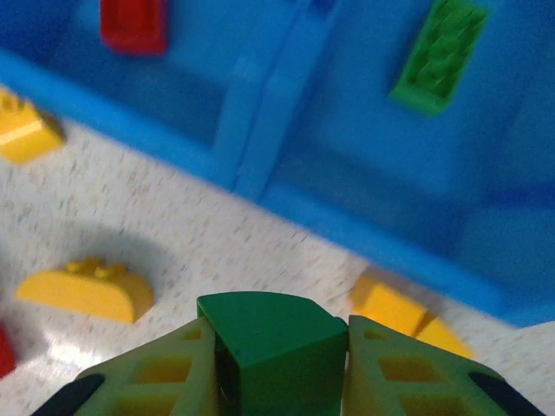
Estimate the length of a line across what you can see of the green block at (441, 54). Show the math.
Actual size ≈ 3.2 cm
Edges: (416, 42), (465, 66)
Size in the image = sqrt((465 - 416)^2 + (66 - 42)^2) = 55 px
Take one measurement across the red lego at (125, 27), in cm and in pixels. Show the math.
Actual size ≈ 3.5 cm
Edges: (101, 27), (166, 27)
Size in the image = 166 - 101 = 65 px
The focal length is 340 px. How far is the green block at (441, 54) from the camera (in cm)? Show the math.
Depth = focal length * actual size / size in the image = 340 * 3.2 / 55 = 19.8 cm
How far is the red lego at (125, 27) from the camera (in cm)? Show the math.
Depth = focal length * actual size / size in the image = 340 * 3.5 / 65 = 18.3 cm
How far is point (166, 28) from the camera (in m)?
0.199
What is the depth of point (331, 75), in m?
0.211
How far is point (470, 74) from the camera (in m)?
0.218
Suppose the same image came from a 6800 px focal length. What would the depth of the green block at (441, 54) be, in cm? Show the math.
Depth = focal length * actual size / size in the image = 6800 * 3.2 / 55 = 395.6 cm
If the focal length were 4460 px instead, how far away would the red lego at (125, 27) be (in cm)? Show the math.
Depth = focal length * actual size / size in the image = 4460 * 3.5 / 65 = 240.2 cm
